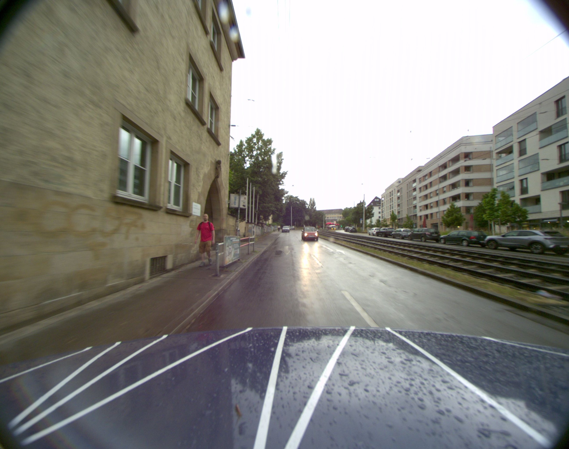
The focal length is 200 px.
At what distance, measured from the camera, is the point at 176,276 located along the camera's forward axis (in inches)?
238

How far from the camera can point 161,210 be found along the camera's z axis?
18.0 ft

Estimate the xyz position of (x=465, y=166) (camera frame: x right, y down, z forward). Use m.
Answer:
(37.88, -12.69, 42.09)

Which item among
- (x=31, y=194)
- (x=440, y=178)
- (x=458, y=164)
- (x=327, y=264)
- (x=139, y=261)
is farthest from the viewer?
(x=440, y=178)

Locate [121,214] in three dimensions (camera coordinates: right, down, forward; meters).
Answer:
(-3.43, -0.25, 4.19)

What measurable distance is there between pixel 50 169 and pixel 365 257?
10582mm

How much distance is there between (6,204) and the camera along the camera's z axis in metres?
2.48

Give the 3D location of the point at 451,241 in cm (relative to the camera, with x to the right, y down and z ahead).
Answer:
(1583, 144, 1909)

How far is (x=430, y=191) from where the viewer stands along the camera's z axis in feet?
182

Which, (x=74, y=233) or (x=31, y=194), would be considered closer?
(x=31, y=194)

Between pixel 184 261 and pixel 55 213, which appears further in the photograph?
pixel 184 261

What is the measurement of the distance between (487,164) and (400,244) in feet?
133

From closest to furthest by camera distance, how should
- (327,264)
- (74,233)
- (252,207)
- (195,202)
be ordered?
(74,233) → (195,202) → (327,264) → (252,207)

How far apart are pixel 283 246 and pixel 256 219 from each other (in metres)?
13.6

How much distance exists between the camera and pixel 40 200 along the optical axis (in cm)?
282

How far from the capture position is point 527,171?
2854 centimetres

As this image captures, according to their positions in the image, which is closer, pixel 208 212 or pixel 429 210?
pixel 208 212

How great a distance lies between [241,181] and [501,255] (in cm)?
2358

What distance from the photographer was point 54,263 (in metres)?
3.00

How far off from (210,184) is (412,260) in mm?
10084

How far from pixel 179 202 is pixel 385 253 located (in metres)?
9.99

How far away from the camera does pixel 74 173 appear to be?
3.28m

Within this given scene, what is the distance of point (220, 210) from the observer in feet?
34.5
